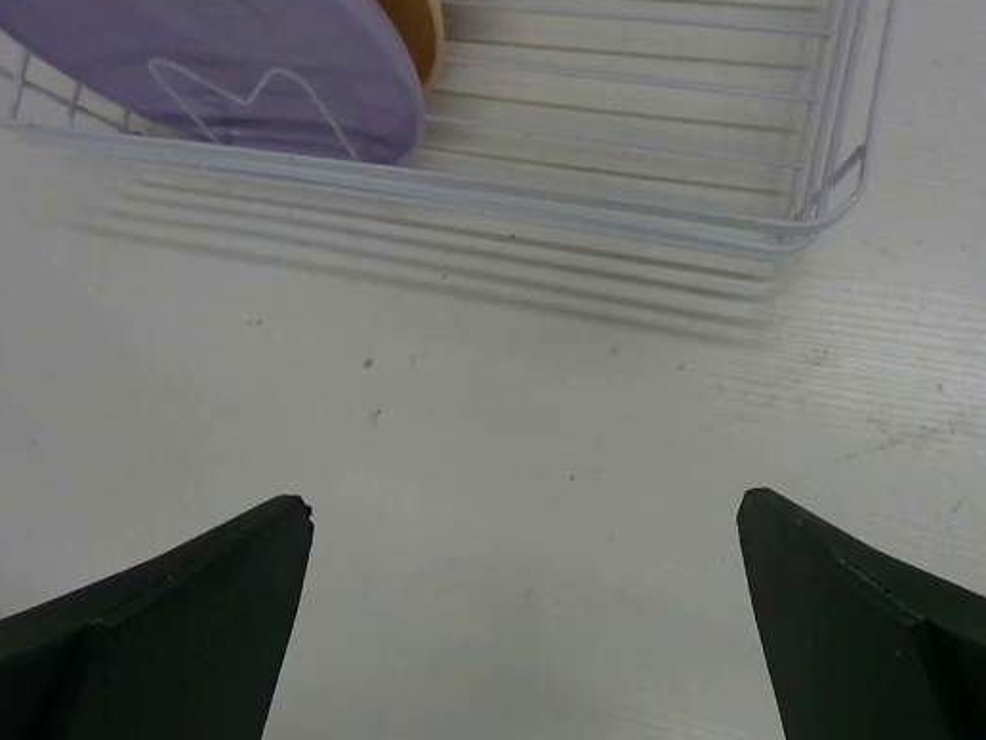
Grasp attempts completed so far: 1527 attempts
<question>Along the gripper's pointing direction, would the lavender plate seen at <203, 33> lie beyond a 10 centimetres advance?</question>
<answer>yep</answer>
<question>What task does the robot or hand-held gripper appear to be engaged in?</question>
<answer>Possibly handling dishes at a rack</answer>
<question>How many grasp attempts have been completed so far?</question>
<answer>1527 attempts</answer>
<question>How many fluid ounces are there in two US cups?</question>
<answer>There are 16 US fluid ounces in two US cups.</answer>
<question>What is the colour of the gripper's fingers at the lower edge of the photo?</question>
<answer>Black or very dark grey</answer>
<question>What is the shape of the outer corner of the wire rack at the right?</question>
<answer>The outer corner of the wire rack is rounded.</answer>
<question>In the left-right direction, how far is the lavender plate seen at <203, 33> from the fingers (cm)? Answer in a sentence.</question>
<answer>The sideways correction needed to align the end effector with the lavender plate seen at <203, 33> is 13.1 centimetres left.</answer>
